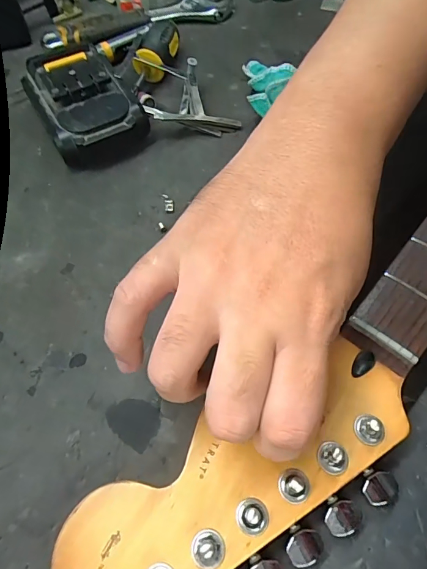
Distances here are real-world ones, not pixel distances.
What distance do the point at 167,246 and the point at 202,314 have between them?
1.43 inches

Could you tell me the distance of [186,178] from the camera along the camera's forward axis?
0.997 ft

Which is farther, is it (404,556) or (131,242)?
(131,242)

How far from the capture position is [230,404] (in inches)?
5.78

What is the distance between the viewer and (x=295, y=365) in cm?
14.7

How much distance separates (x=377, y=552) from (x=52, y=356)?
20.7cm

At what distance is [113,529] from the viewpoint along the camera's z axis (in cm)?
17.5

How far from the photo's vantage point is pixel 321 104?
0.583 ft

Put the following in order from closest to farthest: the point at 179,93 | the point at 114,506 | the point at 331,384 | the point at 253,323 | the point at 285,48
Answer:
1. the point at 253,323
2. the point at 114,506
3. the point at 331,384
4. the point at 179,93
5. the point at 285,48

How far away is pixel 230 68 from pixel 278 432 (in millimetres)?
353

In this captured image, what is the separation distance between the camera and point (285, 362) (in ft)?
0.483

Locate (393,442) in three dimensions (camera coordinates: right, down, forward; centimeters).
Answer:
(9.0, 7.9, 19.1)

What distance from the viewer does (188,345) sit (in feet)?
0.508

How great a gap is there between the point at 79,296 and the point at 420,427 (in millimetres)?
224

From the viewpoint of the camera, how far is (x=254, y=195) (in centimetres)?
16.9

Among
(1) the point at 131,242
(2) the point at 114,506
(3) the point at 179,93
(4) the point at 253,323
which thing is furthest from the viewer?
(3) the point at 179,93

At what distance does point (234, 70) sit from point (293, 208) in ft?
0.900

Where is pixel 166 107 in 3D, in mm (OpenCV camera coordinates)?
(-44, -163, 350)

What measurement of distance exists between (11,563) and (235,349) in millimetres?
159

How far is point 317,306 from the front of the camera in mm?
150

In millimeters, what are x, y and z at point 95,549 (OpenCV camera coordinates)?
(-53, 119, 171)

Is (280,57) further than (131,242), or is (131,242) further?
(280,57)

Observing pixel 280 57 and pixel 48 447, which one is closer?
pixel 48 447
